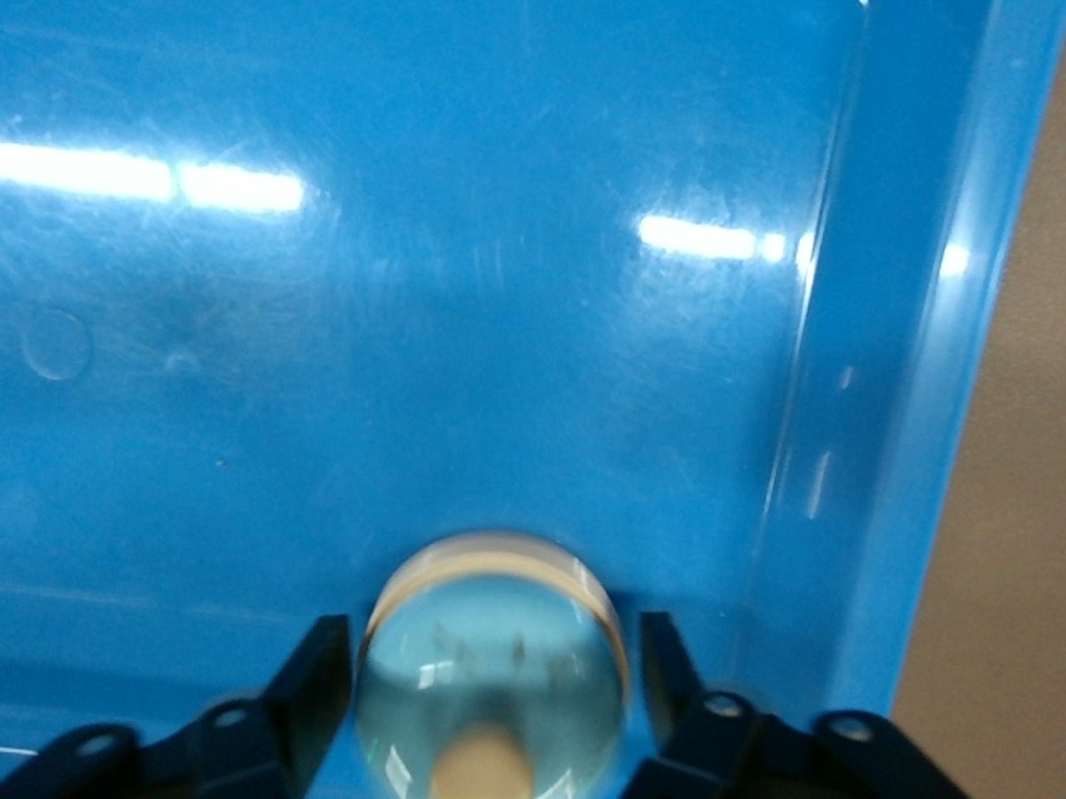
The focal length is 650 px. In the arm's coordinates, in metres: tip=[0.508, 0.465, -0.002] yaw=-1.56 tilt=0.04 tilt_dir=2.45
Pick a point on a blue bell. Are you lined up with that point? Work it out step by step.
Blue bell: at (493, 608)
Spot straight below the gripper: (494, 636)
Error right in the picture ~ 0.003 m
Error up in the picture ~ 0.022 m
Picture right, in the arm's axes = (cos(yaw), sin(yaw)) = (cos(-1.56), sin(-1.56)) = (0.011, -1.000)
Picture up, in the arm's axes = (-sin(yaw), cos(yaw)) = (1.000, 0.011)
Move = error right * picture right + error up * picture up = 0.003 * (0.011, -1.000) + 0.022 * (1.000, 0.011) = (0.022, -0.003) m
Target = tip + move = (0.508, 0.465) + (0.022, -0.003) = (0.530, 0.462) m
Distance to move = sqrt(0.022**2 + (-0.003)**2) = 0.022 m
Lined up (within 0.02 m)? 0.022 >= 0.02, so no
